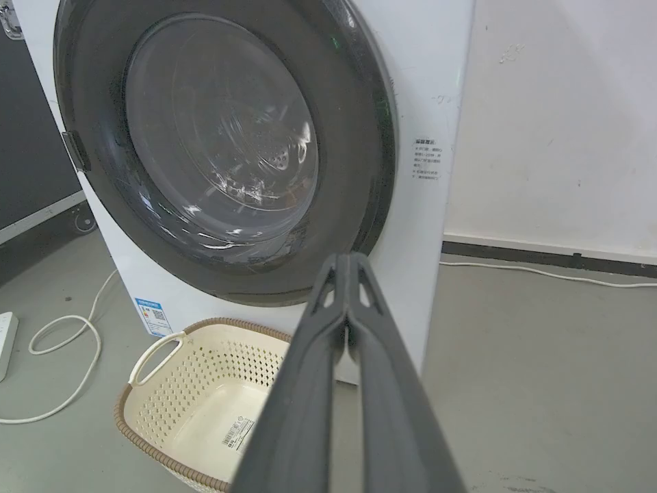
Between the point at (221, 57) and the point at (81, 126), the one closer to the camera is the point at (221, 57).
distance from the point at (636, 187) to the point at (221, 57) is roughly 969 mm
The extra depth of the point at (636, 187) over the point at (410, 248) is 336 mm.
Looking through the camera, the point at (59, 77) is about 450 mm away.
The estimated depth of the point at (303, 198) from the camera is 478 mm.
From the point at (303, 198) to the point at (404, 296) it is 203 mm.
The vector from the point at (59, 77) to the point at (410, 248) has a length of 531 mm.
